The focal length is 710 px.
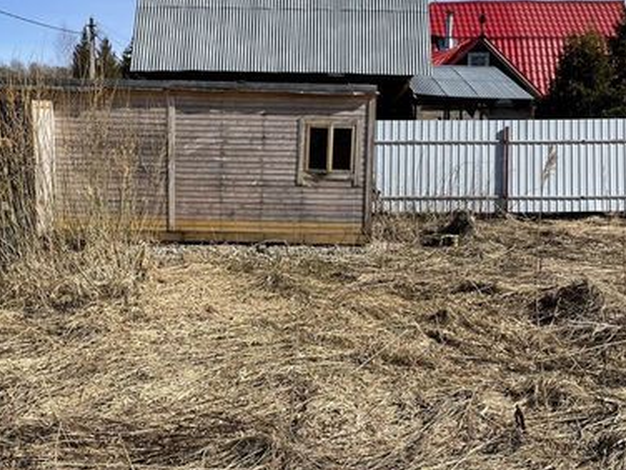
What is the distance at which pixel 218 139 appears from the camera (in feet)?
33.6

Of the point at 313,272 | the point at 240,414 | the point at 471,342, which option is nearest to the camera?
the point at 240,414

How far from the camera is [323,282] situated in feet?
26.6

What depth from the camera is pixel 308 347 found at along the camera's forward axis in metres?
5.49

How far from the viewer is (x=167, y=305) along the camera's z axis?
6606 mm

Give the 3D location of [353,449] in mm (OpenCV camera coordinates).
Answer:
(212, 1121, 3776)

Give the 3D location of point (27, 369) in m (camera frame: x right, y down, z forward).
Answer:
(-1.97, 0.92, 4.85)

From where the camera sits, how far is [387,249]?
10.7 m

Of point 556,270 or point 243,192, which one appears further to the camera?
point 243,192

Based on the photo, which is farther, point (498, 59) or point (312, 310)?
point (498, 59)

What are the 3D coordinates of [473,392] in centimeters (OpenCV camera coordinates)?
(102, 100, 458)

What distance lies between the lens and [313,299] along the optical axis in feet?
23.7

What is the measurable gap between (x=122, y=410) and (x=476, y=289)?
14.8 feet

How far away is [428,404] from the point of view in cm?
440

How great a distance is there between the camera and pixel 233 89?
10.1 m

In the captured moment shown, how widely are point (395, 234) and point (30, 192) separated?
272 inches

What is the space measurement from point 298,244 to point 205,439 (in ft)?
22.5

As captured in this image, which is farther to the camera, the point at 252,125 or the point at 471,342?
the point at 252,125

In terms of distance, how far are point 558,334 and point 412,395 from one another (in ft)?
6.51

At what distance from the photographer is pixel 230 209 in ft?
34.1

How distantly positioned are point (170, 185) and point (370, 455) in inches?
282

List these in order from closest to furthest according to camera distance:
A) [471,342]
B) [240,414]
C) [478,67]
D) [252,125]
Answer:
1. [240,414]
2. [471,342]
3. [252,125]
4. [478,67]

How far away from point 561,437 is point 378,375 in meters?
1.33
